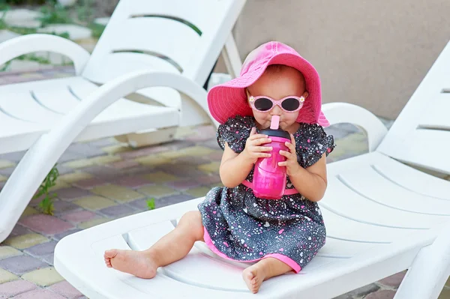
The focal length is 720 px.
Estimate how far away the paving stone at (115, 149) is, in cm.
453.1
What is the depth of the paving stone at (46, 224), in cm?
331.6
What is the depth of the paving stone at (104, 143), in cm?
464.1
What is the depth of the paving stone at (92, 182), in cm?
391.6
